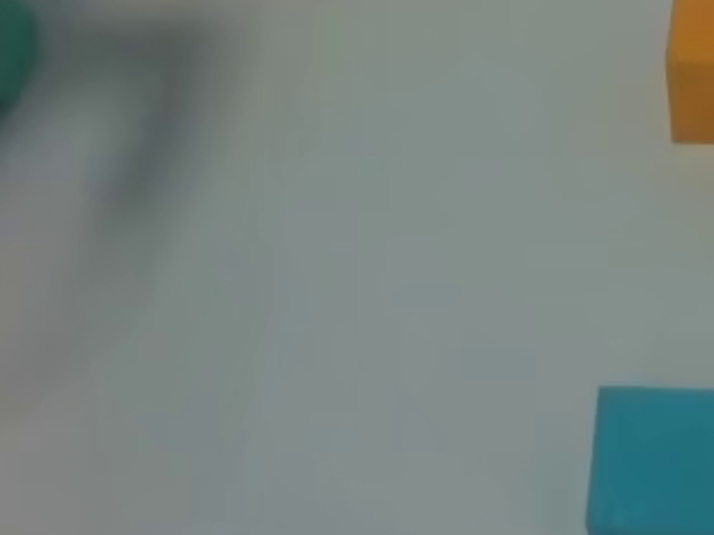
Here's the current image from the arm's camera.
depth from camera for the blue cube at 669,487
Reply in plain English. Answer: Relative to the camera, the blue cube at 669,487 sits at a depth of 34.8 centimetres.
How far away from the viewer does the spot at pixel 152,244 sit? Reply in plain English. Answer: Relative to the camera, the spot at pixel 152,244 sits at a depth of 49.6 centimetres.
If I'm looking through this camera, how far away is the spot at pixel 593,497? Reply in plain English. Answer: Measured from the camera, the spot at pixel 593,497 is 35.2 centimetres away.
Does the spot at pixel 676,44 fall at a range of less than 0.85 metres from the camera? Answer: yep
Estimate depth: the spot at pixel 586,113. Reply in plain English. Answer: In this image, the depth of the spot at pixel 586,113 is roughly 48.4 centimetres.
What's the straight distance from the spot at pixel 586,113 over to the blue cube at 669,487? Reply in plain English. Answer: Going straight from the spot at pixel 586,113 to the blue cube at 669,487 covers 17.5 centimetres.
